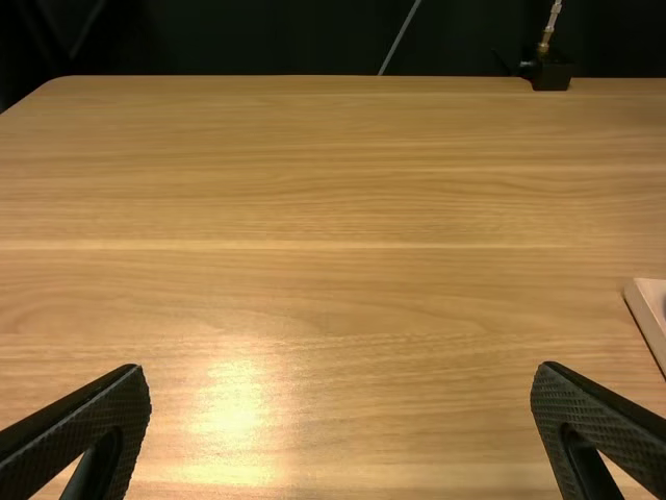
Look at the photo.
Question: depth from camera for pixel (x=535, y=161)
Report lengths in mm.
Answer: around 404 mm

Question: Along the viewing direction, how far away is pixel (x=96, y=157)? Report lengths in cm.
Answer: around 40.8 cm

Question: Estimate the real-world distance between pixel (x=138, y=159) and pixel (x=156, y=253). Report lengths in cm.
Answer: around 15.0 cm

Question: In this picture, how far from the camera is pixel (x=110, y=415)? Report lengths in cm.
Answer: around 6.8 cm

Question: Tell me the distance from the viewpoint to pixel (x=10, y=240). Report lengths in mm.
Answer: around 317 mm

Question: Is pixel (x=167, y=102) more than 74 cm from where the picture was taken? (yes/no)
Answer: no

